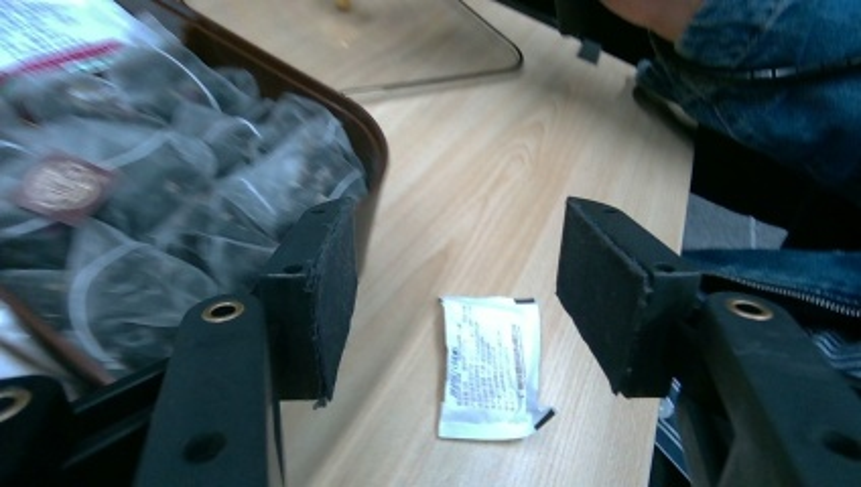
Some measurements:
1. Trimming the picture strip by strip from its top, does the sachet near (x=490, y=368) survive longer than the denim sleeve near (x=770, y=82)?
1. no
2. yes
2
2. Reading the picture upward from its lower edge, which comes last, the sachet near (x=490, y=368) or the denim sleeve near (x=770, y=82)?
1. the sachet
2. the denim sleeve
2
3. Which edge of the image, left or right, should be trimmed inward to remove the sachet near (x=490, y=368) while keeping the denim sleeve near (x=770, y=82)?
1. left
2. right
1
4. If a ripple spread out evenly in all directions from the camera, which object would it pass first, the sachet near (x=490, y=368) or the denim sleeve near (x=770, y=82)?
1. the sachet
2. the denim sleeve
1
